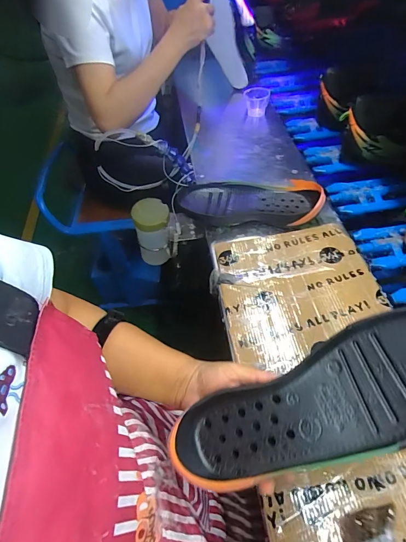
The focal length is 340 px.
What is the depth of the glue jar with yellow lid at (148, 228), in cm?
71.6
